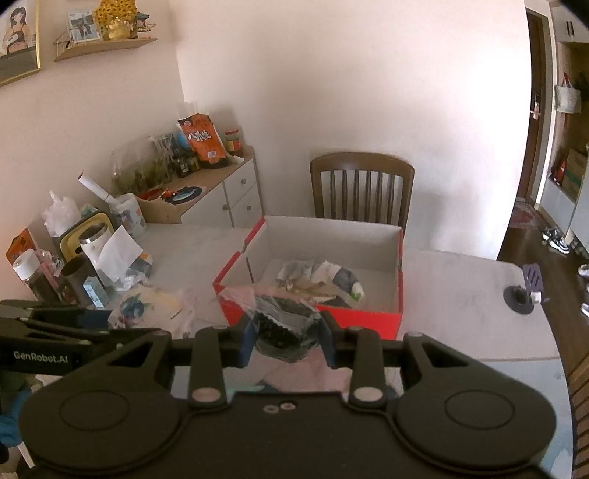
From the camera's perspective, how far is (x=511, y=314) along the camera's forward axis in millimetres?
392

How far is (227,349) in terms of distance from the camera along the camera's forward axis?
9.1cm

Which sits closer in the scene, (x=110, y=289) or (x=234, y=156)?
(x=110, y=289)

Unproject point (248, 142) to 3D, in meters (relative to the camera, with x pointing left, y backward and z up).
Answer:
(0.198, -1.241, 0.532)

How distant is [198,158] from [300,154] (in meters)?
0.466

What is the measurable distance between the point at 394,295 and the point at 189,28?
4.646ft

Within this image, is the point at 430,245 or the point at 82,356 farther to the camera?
the point at 430,245

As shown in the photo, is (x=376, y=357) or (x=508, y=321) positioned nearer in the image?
(x=376, y=357)

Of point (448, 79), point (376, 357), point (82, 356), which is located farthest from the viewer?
point (448, 79)

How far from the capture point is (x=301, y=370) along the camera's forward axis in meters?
0.388

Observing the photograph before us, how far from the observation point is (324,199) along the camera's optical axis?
4.150 ft

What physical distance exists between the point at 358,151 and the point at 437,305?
0.854 metres

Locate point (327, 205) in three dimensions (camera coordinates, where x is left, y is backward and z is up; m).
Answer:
(-0.183, -1.278, 0.220)

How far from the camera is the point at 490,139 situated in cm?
85.9

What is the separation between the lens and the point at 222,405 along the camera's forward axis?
0.175 ft

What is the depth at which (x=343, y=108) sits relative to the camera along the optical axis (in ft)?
3.339

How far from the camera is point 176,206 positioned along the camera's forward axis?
796 millimetres

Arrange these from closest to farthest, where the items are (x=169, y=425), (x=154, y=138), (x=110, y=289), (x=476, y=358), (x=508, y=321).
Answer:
(x=169, y=425), (x=476, y=358), (x=508, y=321), (x=110, y=289), (x=154, y=138)

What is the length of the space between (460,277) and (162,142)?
122.7 centimetres

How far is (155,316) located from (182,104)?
1.349 m

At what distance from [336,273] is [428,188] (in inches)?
35.87

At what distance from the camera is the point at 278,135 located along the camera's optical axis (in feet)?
3.869

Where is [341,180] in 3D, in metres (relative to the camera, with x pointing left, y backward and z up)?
(-0.240, -1.204, 0.327)
